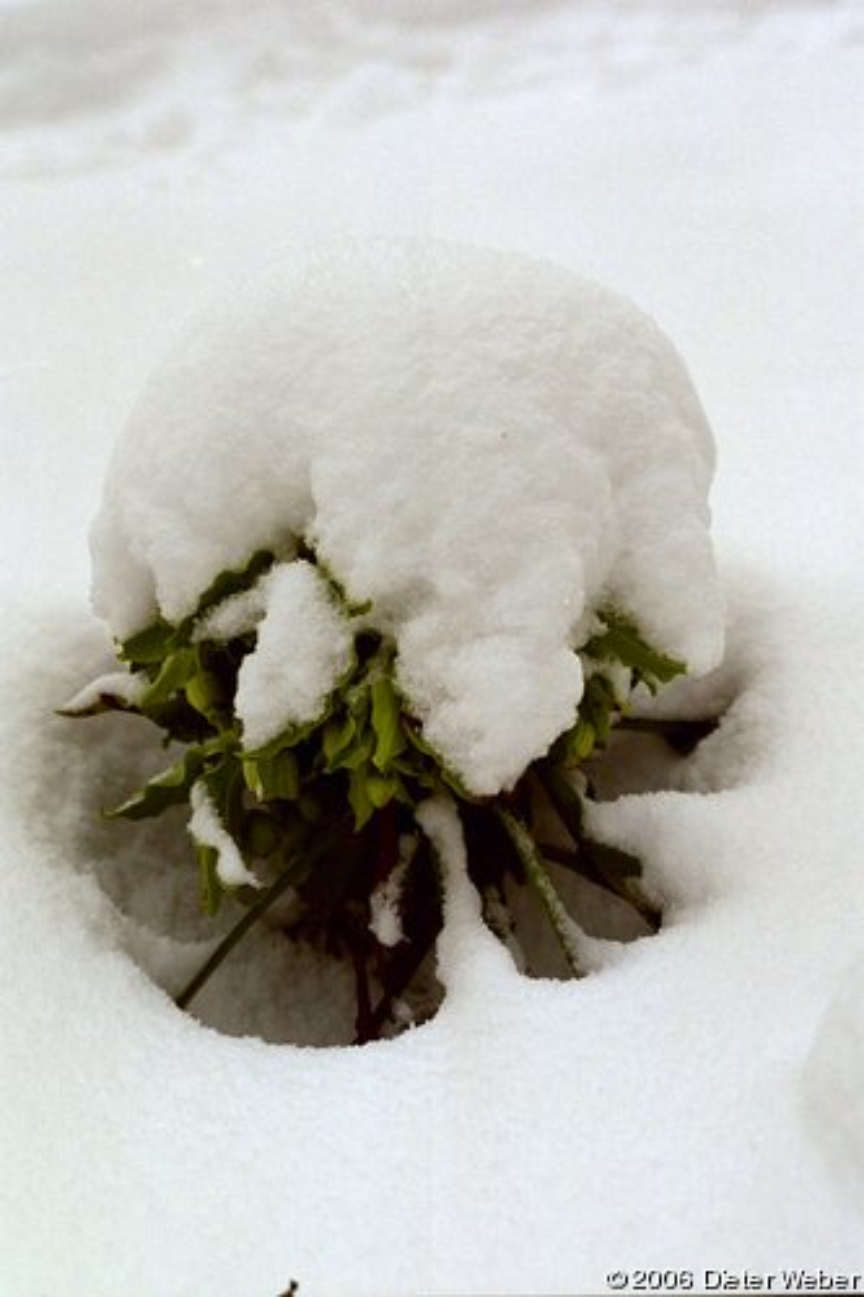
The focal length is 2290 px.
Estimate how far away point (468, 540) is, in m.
1.182
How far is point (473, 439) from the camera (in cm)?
119.5
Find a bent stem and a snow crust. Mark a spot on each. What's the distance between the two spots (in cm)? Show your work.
Bent stem: pixel (250, 919), depth ≈ 127.4 cm
Snow crust: pixel (421, 486), depth ≈ 118.9 cm
Difference across the image ≈ 25.4 cm
Depth difference = 127.4 − 118.9 = 8.5 cm
Total distance = √(difference across the image² + depth difference²) = √(25.4² + 8.5²) = 26.8 cm
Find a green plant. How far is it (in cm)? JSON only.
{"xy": [361, 795], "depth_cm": 121.8}
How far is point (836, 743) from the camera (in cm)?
131.6
